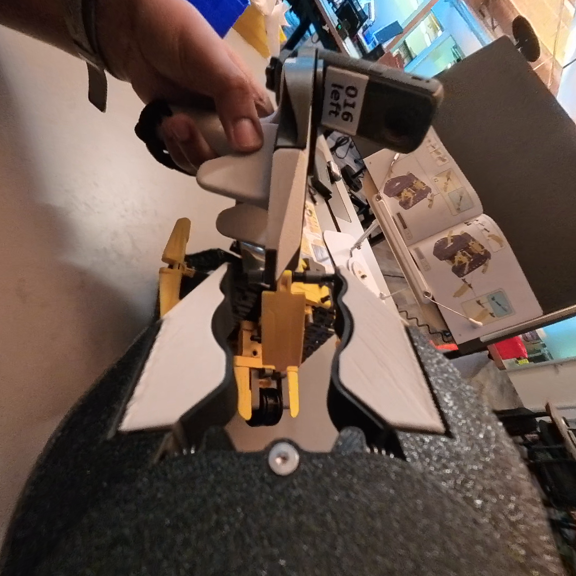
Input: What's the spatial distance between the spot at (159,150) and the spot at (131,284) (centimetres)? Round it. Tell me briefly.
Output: I'd say 12 centimetres.
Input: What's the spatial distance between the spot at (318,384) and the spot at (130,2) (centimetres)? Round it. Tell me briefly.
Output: I'd say 40 centimetres.
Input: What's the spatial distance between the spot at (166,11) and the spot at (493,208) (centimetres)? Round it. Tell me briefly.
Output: I'd say 48 centimetres.
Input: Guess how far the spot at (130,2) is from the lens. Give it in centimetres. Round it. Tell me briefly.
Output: Roughly 16 centimetres.
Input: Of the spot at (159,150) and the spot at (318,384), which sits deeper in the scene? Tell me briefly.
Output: The spot at (318,384) is deeper.
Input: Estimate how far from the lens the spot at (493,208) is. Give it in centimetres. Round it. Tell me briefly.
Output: Its depth is about 42 centimetres.
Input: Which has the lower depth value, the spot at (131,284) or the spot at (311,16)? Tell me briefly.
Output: The spot at (131,284) is closer.
